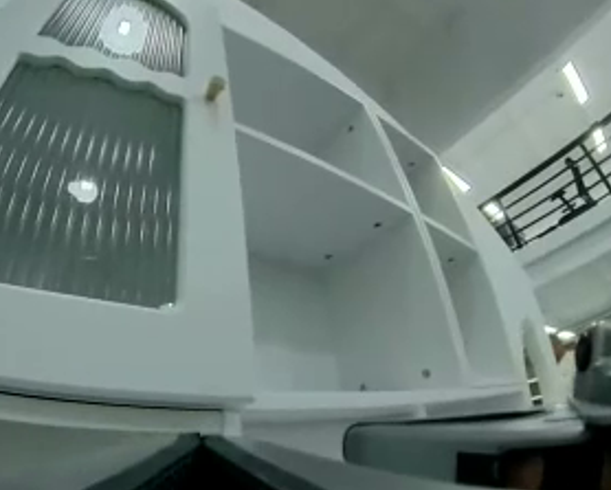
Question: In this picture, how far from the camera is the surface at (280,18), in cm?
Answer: about 416.3 cm

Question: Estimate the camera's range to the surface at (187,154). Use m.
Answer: about 0.293 m

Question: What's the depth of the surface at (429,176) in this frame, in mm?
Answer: about 940 mm

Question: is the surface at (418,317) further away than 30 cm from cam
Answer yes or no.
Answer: yes

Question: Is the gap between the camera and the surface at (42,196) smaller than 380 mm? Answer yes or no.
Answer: yes

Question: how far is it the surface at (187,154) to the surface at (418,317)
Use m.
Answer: about 0.456 m

